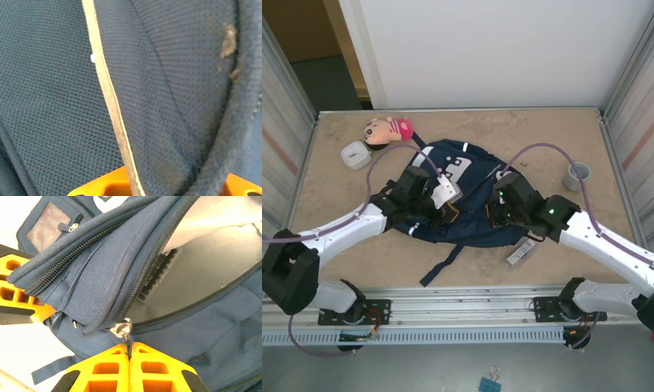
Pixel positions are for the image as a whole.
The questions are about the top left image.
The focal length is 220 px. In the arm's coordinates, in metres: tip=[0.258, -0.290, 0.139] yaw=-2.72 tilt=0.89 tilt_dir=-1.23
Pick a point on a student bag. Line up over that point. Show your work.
Student bag: pixel (169, 66)
Where the gripper would land: (163, 166)
Error right in the image: about -0.004 m
Error up in the image: about 0.025 m
Image right, in the arm's axes = (cos(yaw), sin(yaw)) = (cos(-2.72), sin(-2.72)) = (-0.912, -0.409)
Image up, in the arm's axes = (-sin(yaw), cos(yaw)) = (0.409, -0.912)
Move = error right * image right + error up * image up = -0.004 * (-0.912, -0.409) + 0.025 * (0.409, -0.912) = (0.014, -0.021) m
New position = tip + move = (0.258, -0.290) + (0.014, -0.021) = (0.272, -0.311) m
Distance to move = sqrt(0.014^2 + (-0.021)^2) = 0.025 m
Lined up to begin with (within 0.02 m)? 0.025 >= 0.02, so no
